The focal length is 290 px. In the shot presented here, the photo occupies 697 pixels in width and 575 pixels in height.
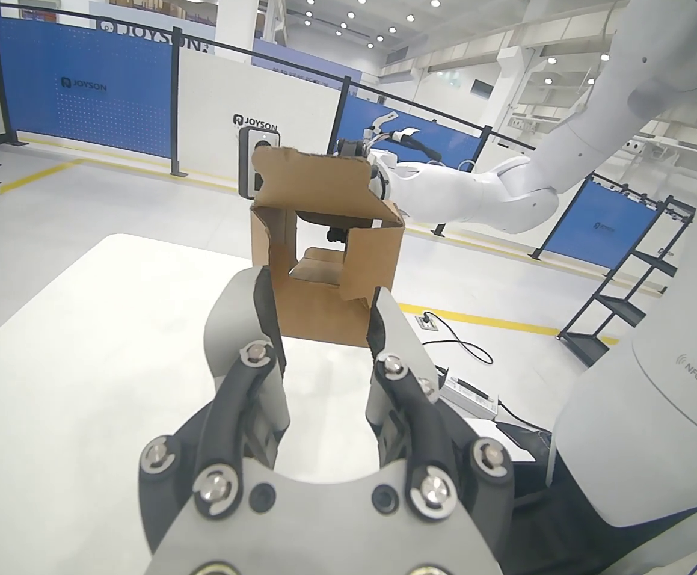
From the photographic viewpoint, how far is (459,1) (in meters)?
4.303

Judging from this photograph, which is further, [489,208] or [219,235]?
[219,235]

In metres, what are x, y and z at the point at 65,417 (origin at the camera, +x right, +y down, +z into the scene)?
(-0.289, 0.132, 0.254)

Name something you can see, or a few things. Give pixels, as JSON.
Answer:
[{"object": "carton", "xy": [325, 243]}]

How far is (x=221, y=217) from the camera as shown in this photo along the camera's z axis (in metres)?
2.148

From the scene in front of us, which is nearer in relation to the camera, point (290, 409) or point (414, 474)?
point (414, 474)

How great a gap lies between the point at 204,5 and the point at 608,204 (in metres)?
5.656

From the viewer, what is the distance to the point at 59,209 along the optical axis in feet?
5.243

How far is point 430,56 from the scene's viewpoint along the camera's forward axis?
505.3 cm

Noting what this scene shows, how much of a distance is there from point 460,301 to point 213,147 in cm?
254.1

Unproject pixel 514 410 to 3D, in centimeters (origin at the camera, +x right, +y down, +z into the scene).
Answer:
(78.5, 58.1, 137.2)

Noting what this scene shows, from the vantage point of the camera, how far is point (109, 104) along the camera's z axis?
2245 mm

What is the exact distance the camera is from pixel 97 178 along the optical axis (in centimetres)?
209.1

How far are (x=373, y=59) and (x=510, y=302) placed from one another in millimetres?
5440

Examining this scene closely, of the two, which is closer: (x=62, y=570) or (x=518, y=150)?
(x=62, y=570)

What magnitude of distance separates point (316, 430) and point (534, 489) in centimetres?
65.1

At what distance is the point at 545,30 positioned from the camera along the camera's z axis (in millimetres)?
3876

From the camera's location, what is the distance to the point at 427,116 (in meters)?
3.197
